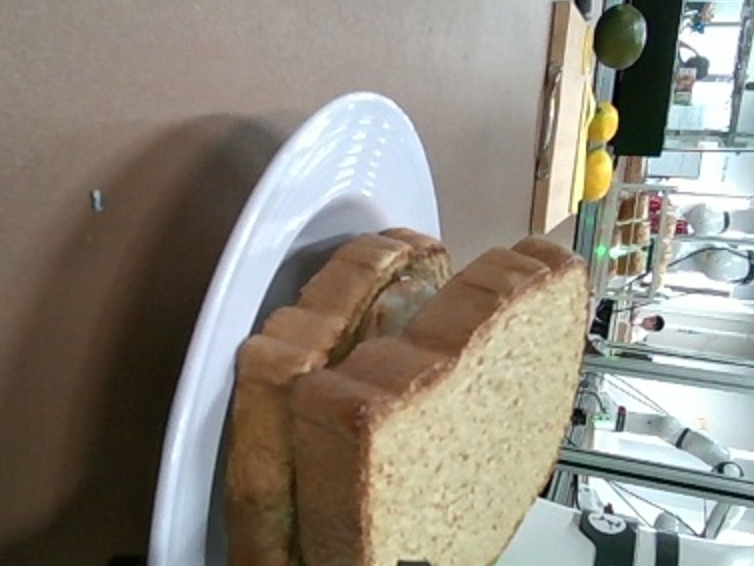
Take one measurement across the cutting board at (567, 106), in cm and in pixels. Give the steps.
Actual size ~ 23.9 cm
Edge pixels: (555, 227), (577, 8)
Size in the image = sqrt((577 - 555)**2 + (227 - 8)**2) = 220 px
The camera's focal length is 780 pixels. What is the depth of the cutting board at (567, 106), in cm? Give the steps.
Depth = focal length * actual size / size in the image = 780 * 23.9 / 220 = 84.7 cm
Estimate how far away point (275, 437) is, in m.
0.170
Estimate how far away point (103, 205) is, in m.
0.169
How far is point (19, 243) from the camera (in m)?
0.148
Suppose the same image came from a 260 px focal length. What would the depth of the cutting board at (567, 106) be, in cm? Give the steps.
Depth = focal length * actual size / size in the image = 260 * 23.9 / 220 = 28.2 cm
